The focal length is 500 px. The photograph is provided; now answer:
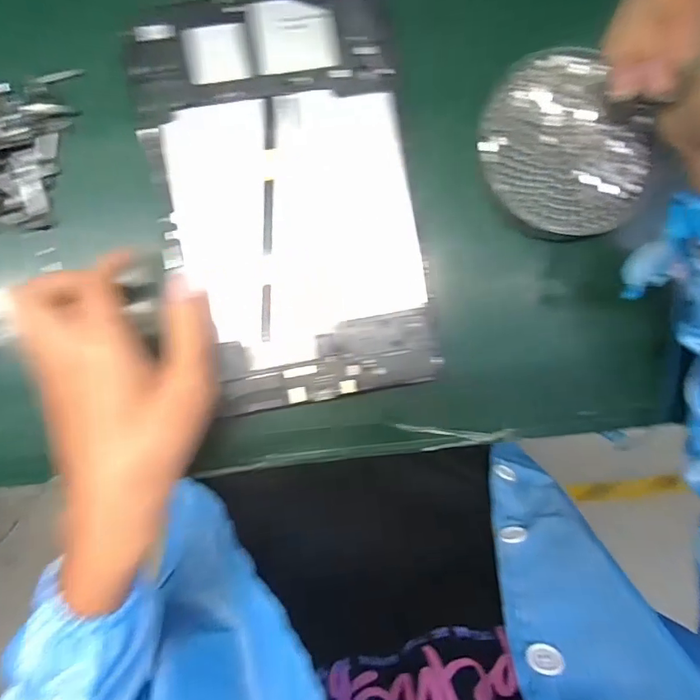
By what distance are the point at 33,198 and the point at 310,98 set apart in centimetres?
17.9

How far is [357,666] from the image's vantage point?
29.7cm

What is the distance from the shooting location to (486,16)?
0.579 m

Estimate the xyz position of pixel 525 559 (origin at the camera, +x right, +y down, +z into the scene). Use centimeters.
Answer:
(12.9, 15.4, 35.9)

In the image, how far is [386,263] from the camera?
1.013 ft

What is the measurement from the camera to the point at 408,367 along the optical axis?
0.303 meters

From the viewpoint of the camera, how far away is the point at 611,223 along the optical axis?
0.317 m

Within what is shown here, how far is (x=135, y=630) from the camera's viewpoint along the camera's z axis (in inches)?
11.74

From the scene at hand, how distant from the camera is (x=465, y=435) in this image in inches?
13.28

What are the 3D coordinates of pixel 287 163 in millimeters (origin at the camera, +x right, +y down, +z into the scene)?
(-37, -112, 303)

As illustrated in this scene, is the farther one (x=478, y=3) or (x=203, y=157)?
(x=478, y=3)

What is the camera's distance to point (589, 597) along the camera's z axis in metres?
0.311

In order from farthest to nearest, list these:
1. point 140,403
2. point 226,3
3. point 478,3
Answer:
point 478,3 → point 226,3 → point 140,403

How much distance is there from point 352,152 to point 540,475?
36.1cm

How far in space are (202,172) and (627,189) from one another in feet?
0.882

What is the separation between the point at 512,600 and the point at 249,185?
313 millimetres

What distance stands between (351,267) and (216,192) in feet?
0.298

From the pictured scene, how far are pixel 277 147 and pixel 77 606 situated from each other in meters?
0.277

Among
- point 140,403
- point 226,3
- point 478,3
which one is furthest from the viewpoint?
point 478,3

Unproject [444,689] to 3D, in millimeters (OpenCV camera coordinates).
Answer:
(51, 182, 261)

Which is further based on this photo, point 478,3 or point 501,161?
point 478,3

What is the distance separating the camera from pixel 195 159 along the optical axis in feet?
0.979
